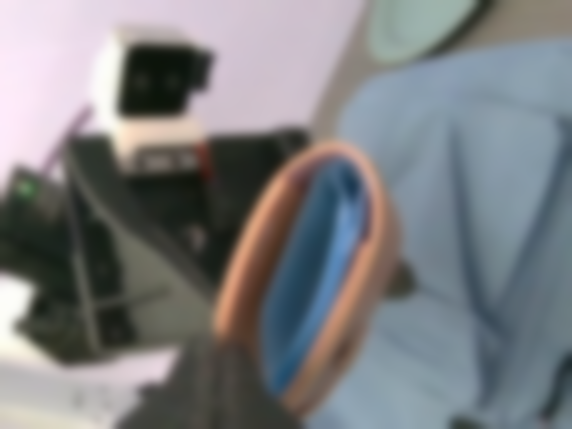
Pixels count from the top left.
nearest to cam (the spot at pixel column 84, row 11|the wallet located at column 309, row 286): the wallet located at column 309, row 286
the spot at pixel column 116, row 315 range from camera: 254 millimetres
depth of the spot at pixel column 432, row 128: 441 millimetres
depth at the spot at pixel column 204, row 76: 323 millimetres
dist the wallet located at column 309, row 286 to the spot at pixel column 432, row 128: 323 millimetres
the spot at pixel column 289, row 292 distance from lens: 144 millimetres
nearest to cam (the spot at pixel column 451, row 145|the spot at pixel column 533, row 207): the spot at pixel column 533, row 207
